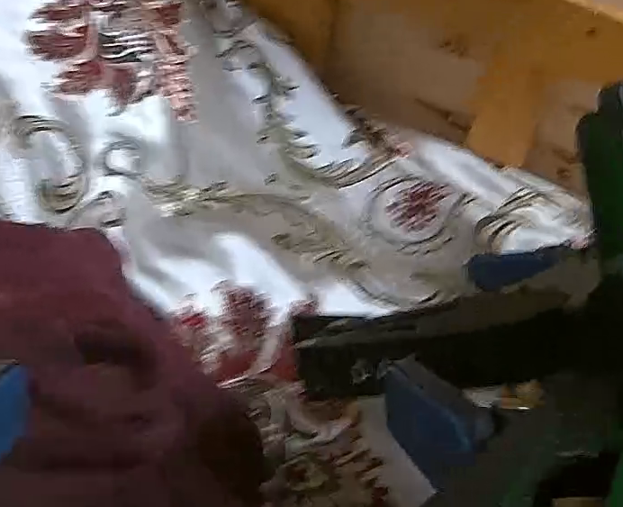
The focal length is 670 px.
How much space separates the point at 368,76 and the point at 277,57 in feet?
0.269

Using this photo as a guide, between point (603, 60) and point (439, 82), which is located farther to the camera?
point (439, 82)

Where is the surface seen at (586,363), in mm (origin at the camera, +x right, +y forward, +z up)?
(78, 181, -31)

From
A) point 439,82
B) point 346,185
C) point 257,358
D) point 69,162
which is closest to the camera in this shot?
point 257,358

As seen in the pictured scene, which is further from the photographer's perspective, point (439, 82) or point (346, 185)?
point (439, 82)

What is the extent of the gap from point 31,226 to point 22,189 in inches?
2.26

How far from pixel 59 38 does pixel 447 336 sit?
0.366 meters

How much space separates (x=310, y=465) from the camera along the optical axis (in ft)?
1.013

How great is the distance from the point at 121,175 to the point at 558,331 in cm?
28.9

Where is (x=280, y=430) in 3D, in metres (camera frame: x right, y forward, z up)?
(-0.014, 0.323, -0.085)

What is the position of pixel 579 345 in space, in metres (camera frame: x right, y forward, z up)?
(0.077, 0.183, -0.026)

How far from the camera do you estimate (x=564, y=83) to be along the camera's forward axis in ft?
1.543

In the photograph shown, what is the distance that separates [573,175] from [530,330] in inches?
14.05

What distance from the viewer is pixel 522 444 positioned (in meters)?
0.091

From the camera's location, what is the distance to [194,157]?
0.451m

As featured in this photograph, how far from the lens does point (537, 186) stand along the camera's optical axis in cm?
49.9

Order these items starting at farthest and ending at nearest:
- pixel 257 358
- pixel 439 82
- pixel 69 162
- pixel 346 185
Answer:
1. pixel 439 82
2. pixel 346 185
3. pixel 69 162
4. pixel 257 358

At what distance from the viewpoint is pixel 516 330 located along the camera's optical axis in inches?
7.48

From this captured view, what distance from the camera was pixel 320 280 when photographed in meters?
0.366

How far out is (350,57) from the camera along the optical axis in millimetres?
556

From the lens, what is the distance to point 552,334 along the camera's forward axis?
186 mm

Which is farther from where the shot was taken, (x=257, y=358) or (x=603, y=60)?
(x=603, y=60)

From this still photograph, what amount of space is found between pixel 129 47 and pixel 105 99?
0.166 feet
